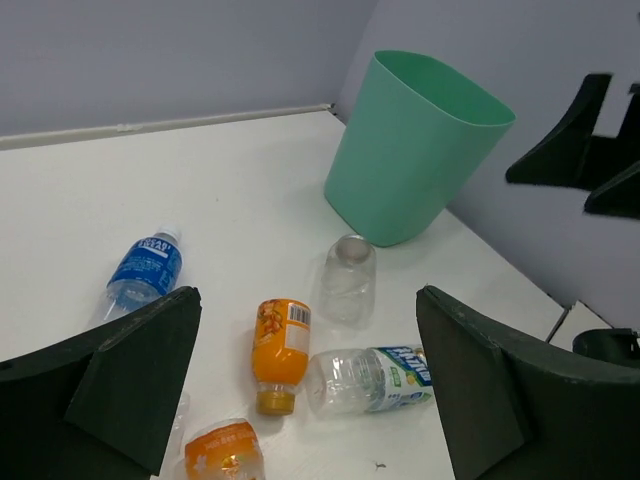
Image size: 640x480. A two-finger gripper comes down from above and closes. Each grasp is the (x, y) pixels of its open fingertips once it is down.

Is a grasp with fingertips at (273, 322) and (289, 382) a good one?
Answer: No

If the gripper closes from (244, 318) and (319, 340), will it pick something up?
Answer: Yes

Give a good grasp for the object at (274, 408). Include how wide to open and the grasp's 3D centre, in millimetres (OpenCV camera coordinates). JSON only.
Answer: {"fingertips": [[243, 351], [315, 360]], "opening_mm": 80, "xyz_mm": [-46, 120, 427]}

